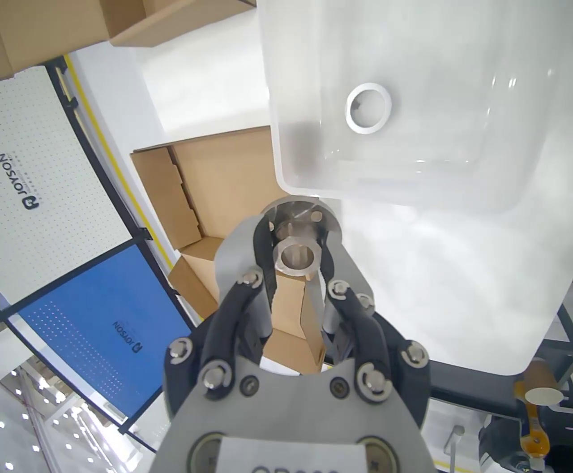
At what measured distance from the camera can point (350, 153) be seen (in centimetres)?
25.9

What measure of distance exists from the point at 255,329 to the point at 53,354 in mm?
1993

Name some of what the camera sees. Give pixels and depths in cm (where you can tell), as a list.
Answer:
- bin (447, 169): 22.2 cm
- flanged metal hub (297, 258): 13.9 cm
- metal ring (367, 109)

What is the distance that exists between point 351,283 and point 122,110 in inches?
59.41

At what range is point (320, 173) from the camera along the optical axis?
0.932 ft

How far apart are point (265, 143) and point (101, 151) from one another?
5.435ft

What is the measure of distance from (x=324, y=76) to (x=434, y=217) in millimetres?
207

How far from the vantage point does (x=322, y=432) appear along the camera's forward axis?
0.168 ft

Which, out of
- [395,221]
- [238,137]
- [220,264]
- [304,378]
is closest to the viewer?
[304,378]

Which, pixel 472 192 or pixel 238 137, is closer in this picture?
pixel 472 192

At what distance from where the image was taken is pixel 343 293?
9.0 centimetres

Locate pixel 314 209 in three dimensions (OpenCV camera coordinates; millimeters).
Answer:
(20, -18, 135)

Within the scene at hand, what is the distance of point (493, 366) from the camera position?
304 mm

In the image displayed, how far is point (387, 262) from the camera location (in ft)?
1.009

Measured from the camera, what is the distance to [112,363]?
147.7 centimetres

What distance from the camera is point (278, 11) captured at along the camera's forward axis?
0.186 meters

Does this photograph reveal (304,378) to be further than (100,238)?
No

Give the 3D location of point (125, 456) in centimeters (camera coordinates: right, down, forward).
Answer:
(-245.3, 337.8, 294.7)
